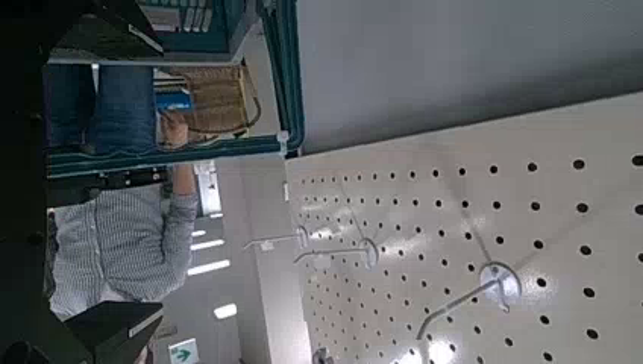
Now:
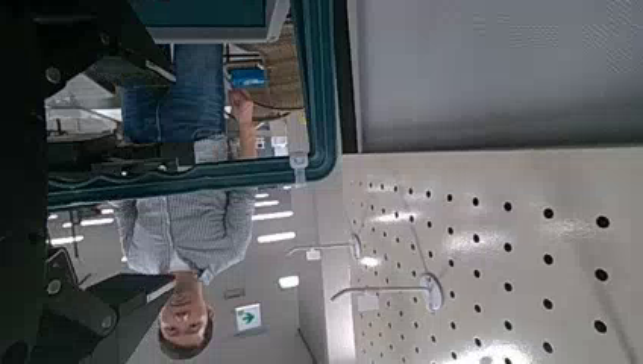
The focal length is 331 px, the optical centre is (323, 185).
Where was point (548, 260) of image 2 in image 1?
[438, 204]
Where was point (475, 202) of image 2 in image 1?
[392, 176]
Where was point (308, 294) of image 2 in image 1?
[247, 320]
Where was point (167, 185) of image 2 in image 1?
moved
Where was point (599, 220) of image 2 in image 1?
[461, 170]
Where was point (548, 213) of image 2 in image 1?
[435, 173]
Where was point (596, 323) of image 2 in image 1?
[467, 234]
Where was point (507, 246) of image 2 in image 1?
[415, 202]
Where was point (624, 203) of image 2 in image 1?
[470, 157]
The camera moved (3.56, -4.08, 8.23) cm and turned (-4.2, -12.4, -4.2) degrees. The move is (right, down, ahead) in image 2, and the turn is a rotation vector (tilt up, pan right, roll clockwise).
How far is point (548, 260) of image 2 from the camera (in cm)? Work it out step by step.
Match in image 1: (438, 204)
Lens distortion: small
Without the rotation = (438, 204) rotated by (4.2, 12.4, 4.2) degrees = (525, 192)
Parallax in y = 192 − 260 = -68 px
Pixels from centre = 192 − 185 = 7 px
Depth = (focal length × move down − pixels from centre × move ahead) ÷ parallax = (331 × (-4.08) − 7 × 8.23) ÷ (-68) = (-1350.48 − 57.61) ÷ (-68) = -1408.09 ÷ (-68) = 20.7 cm
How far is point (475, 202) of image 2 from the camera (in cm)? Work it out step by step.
Match in image 1: (392, 176)
Lens distortion: small
Without the rotation = (392, 176) rotated by (4.2, 12.4, 4.2) degrees = (474, 158)
Parallax in y = 158 − 202 = -44 px
Pixels from centre = 158 − 185 = -27 px
Depth = (focal length × move down − pixels from centre × move ahead) ÷ parallax = (331 × (-4.08) − (-27) × 8.23) ÷ (-44) = (-1350.48 − (-222.21)) ÷ (-44) = -1128.27 ÷ (-44) = 25.6 cm
